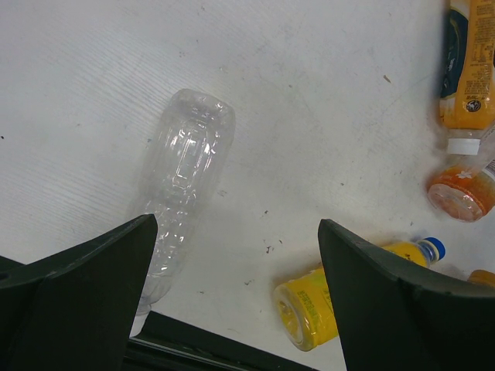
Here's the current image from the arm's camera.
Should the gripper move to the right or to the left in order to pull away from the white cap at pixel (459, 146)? left
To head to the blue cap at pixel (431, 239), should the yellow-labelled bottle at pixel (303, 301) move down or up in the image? up
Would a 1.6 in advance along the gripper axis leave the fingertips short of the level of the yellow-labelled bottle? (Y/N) N
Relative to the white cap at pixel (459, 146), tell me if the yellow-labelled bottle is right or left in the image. left
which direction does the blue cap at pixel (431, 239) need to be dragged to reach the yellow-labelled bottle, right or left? left
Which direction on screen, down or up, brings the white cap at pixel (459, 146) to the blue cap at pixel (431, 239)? down
